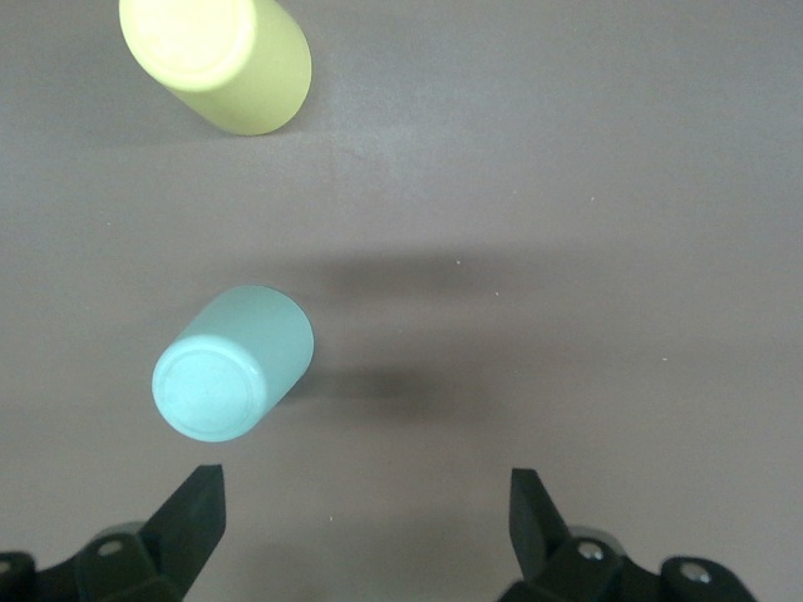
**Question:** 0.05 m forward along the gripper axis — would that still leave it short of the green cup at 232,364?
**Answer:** yes

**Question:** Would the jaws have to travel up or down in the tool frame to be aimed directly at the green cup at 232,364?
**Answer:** up

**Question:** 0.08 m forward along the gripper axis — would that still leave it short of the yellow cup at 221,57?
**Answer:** no

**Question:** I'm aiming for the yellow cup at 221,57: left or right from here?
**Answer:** left

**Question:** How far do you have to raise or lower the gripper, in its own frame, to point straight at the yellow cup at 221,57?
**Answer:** 0.157 m up

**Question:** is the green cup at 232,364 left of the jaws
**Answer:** yes

